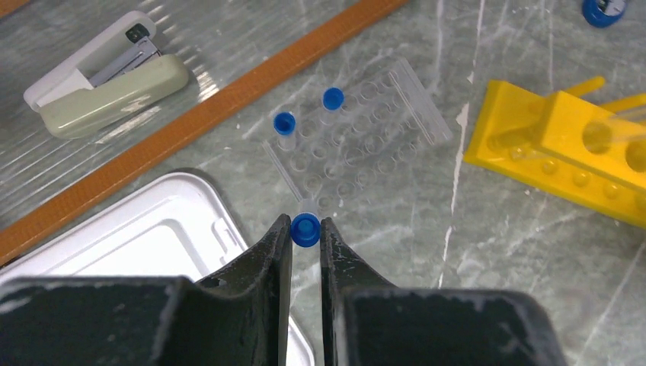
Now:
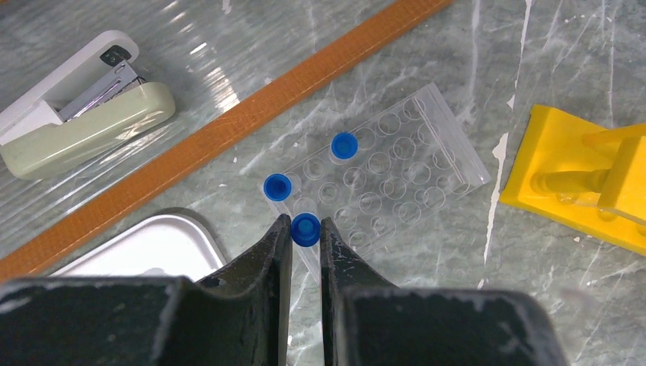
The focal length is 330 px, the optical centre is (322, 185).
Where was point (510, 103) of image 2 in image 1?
[469, 78]
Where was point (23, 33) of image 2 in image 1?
[50, 16]
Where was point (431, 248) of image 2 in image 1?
[407, 200]
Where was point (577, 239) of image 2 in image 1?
[527, 192]
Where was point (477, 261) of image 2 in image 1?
[445, 212]
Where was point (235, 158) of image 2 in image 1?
[238, 125]
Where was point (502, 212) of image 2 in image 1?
[465, 170]
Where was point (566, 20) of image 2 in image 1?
[513, 11]
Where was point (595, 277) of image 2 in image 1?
[542, 224]
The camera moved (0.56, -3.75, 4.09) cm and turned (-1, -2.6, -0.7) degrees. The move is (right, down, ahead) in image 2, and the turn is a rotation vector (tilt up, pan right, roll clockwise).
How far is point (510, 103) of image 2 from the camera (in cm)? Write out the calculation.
Match in image 1: (469, 78)
Lens distortion: small
Corrected for the turn = (469, 78) rotated by (1, 2.6, 0.7) degrees = (490, 71)
Shift in y = 71 - 103 = -32 px
Pixels from centre = 71 - 185 = -114 px
Depth = (focal length · move down - pixels from centre · move ahead) / shift = (330 · (-3.75) - (-114) · 4.09) / (-32) = (-1237.5 - (-466.26)) / (-32) = -771.24 / (-32) = 24.1 cm
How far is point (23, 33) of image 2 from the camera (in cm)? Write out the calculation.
Match in image 1: (50, 16)
Lens distortion: small
Corrected for the turn = (50, 16) rotated by (1, 2.6, 0.7) degrees = (74, 12)
Shift in x = 74 - 23 = 51 px
Pixels from centre = 74 - 322 = -248 px
Depth = (focal length · move right - pixels from centre · move ahead) / shift = (330 · 0.56 - (-248) · 4.09) / 51 = (184.8 - (-1014.32)) / 51 = 1199.12 / 51 = 23.5 cm
